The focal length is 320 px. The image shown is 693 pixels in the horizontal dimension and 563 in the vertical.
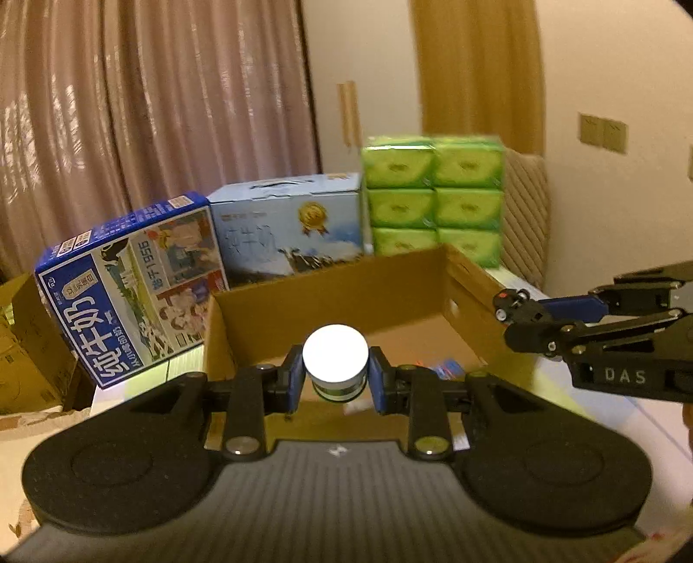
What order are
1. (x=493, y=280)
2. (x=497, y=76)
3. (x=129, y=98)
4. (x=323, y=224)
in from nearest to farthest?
(x=493, y=280) < (x=323, y=224) < (x=497, y=76) < (x=129, y=98)

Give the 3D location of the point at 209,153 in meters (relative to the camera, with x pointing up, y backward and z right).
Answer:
(0.522, -1.246, -0.559)

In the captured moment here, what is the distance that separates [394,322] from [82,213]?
4.699ft

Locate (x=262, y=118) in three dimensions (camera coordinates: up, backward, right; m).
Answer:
(0.673, -1.247, -0.330)

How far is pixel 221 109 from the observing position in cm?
119.0

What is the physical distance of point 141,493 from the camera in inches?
1.55

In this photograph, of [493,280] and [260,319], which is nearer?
[493,280]

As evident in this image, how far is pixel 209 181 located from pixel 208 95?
1.271ft

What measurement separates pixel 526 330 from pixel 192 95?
1.44 metres

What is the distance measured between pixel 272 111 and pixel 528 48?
1.07 m

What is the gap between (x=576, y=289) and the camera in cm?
85.7

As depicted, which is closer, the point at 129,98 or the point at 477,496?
the point at 477,496

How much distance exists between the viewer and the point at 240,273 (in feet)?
1.84

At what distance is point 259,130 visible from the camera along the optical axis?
1253mm

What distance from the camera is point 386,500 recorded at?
4.5 centimetres

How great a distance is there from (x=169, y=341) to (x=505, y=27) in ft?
3.59

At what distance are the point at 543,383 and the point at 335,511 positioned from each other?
1.394 ft

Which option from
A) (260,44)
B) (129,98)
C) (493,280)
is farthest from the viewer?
(260,44)

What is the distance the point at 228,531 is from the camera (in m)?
0.04

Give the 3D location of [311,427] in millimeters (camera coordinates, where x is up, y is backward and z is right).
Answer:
(-115, -224, -21)

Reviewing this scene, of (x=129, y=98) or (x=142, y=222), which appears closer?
(x=142, y=222)

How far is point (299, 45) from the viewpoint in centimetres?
113.9

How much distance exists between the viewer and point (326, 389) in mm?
133
